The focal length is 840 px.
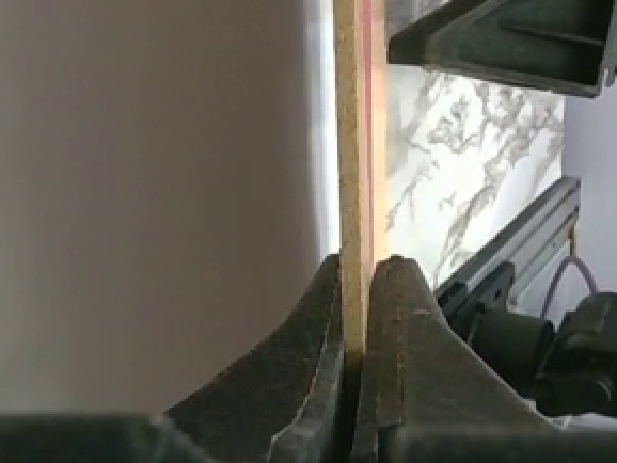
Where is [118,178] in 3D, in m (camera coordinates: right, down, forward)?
(-0.068, -0.020, 0.313)

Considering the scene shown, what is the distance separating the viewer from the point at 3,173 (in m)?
0.271

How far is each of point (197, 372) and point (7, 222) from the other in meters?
0.124

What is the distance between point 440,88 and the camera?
0.548 m

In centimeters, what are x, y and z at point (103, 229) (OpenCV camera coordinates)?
(-7.3, -0.1, 31.1)

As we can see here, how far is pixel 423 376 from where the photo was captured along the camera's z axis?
90 millimetres

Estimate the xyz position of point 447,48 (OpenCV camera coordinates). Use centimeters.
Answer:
(6.3, -8.3, 37.0)

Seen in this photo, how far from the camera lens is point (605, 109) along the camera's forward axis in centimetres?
82.9

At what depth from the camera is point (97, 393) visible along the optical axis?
1.059ft

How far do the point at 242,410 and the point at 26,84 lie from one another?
0.710ft

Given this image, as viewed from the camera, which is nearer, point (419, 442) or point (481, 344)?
point (419, 442)

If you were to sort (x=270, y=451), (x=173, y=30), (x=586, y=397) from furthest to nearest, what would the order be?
(x=586, y=397) → (x=173, y=30) → (x=270, y=451)

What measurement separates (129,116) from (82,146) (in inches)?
0.94

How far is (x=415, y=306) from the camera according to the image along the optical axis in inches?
4.51

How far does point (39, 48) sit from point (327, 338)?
20.4 centimetres

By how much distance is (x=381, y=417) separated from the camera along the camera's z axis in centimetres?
8.1

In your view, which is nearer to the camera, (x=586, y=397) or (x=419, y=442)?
(x=419, y=442)

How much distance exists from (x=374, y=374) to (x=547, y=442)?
2.33 inches

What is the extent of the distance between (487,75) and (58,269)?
0.671 feet

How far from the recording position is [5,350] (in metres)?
0.285

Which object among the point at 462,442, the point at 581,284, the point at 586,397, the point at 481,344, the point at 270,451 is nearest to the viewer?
the point at 462,442

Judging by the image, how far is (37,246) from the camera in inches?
11.32
